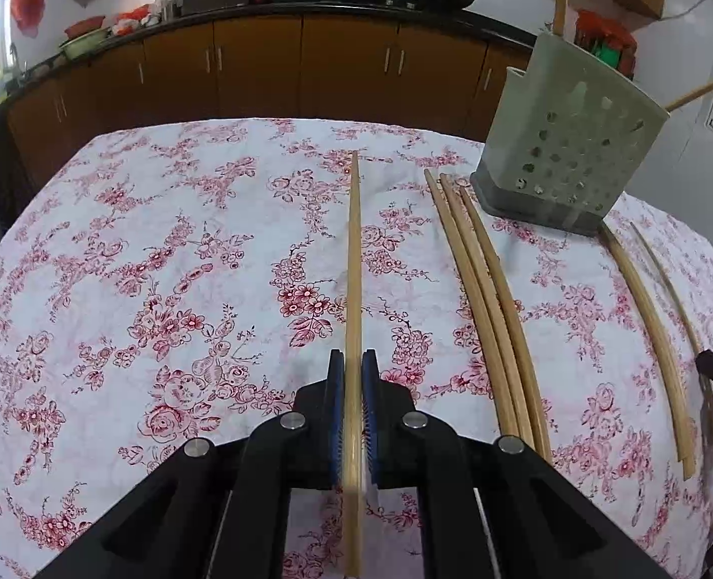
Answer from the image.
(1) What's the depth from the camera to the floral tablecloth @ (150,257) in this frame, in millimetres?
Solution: 157 millimetres.
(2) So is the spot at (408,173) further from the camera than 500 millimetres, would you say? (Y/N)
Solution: N.
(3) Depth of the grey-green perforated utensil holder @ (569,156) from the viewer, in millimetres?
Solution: 170 millimetres.
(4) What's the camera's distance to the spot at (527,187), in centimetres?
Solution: 19.8 centimetres.
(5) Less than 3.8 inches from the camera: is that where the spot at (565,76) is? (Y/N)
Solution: N.
